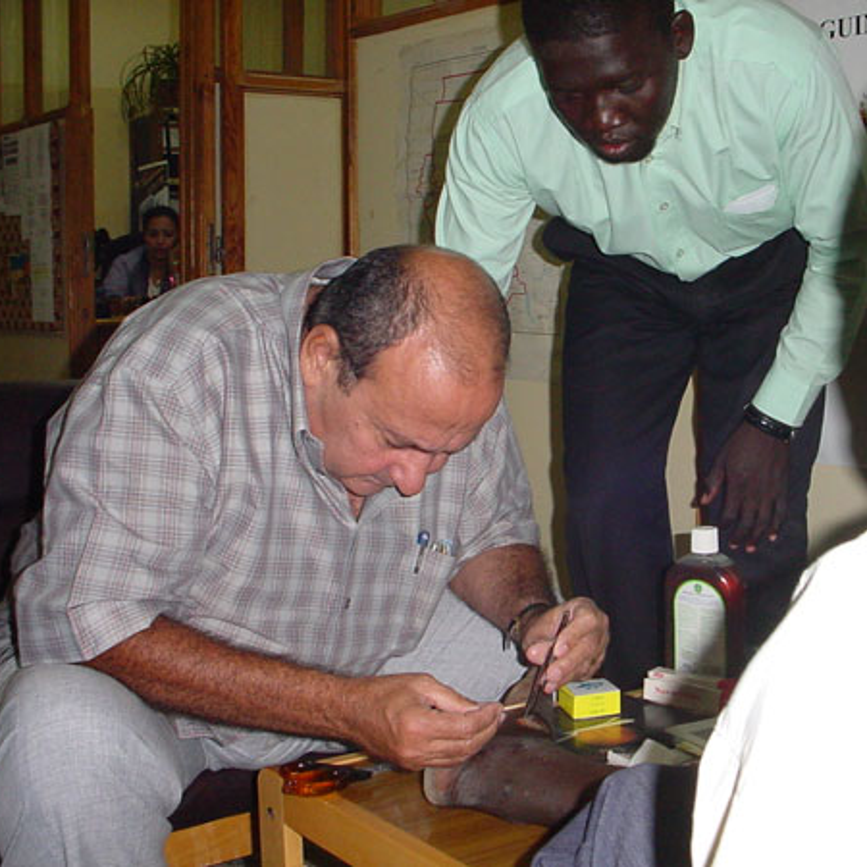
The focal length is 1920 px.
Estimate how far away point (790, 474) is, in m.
2.872
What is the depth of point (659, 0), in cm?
249.8
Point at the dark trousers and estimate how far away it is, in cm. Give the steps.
Location: (640, 417)
Opposite edges: (632, 686), (675, 278)
Apparent size = sqrt((675 - 632)^2 + (686 - 278)^2) = 410 px
True size: about 62.3 cm
Depth = focal length * true size / apparent size = 1920 * 62.3 / 410 = 291.7 cm
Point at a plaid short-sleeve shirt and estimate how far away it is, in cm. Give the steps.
Location: (241, 499)
Opposite edges: (49, 469), (534, 542)
Apparent size = sqrt((534 - 49)^2 + (542 - 469)^2) = 490 px
True size: about 58.9 cm
Depth = focal length * true size / apparent size = 1920 * 58.9 / 490 = 230.8 cm
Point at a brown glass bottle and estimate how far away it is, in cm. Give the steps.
Location: (706, 609)
Opposite edges: (700, 526), (709, 673)
Apparent size = sqrt((709 - 700)^2 + (673 - 526)^2) = 147 px
True size: about 18.1 cm
Depth = focal length * true size / apparent size = 1920 * 18.1 / 147 = 236.4 cm
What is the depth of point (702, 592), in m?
2.369
